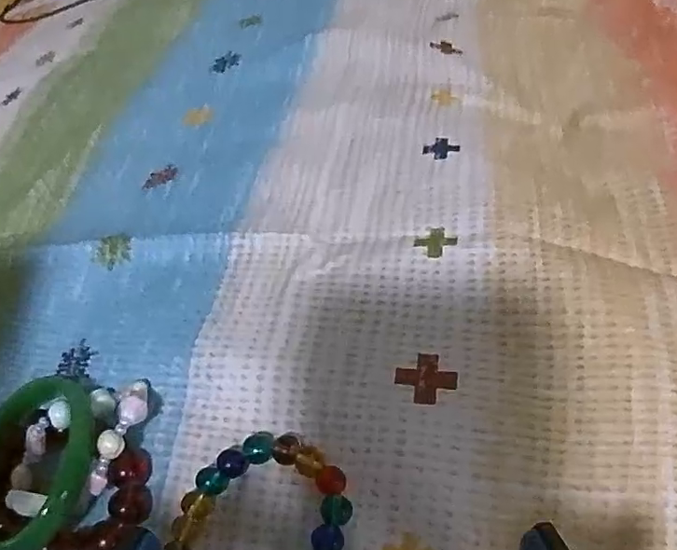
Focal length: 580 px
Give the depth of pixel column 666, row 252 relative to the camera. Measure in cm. About 21.1 centimetres.
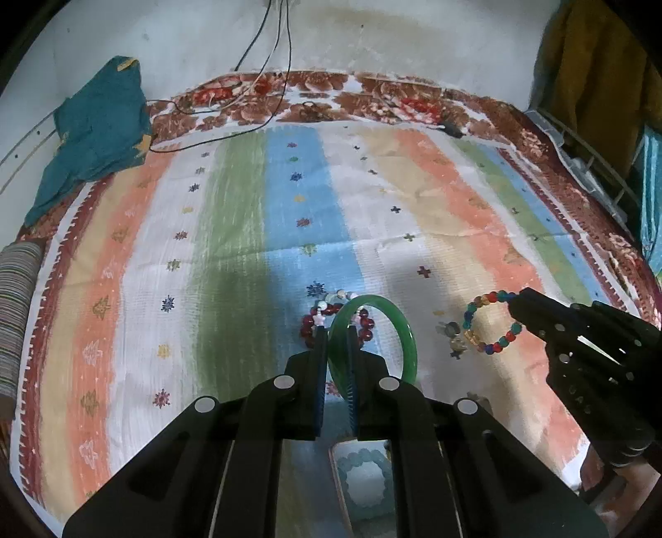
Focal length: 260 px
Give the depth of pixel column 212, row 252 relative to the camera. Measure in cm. About 31.9 centimetres.
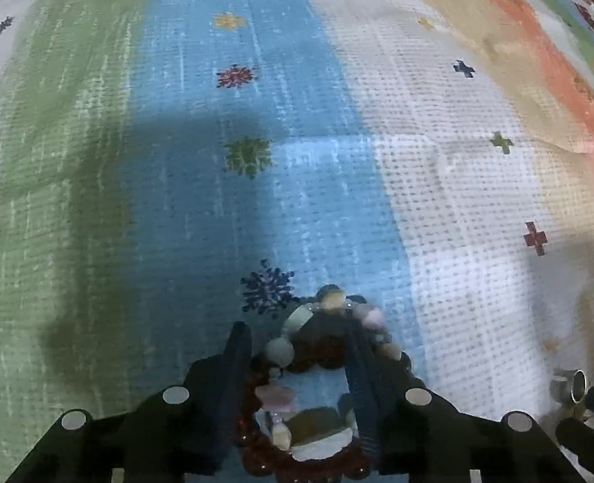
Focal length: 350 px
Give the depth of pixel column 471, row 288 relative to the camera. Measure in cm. About 14.4 centimetres.
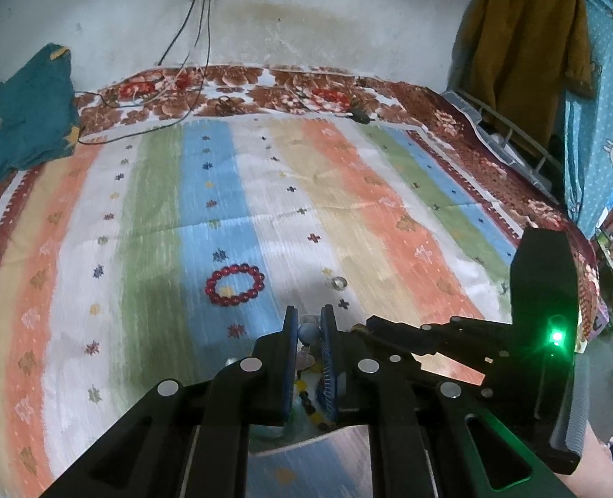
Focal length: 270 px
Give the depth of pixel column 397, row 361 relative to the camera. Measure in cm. About 14.6 centimetres.
